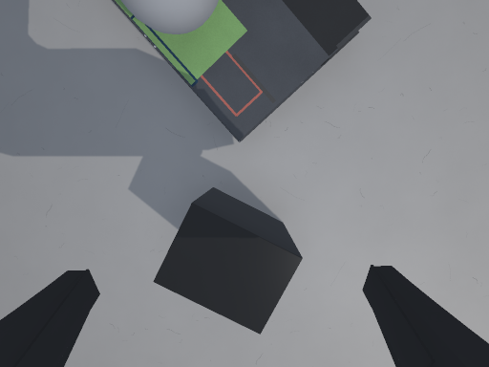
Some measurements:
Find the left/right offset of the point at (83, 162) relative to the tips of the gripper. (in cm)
left by 12.1 cm

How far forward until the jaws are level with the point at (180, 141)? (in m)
0.117 m

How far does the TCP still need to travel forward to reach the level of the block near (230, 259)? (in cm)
2.8 cm

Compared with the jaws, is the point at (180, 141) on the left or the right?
left

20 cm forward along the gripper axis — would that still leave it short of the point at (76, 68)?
no

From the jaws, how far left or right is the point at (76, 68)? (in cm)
left by 12.1 cm

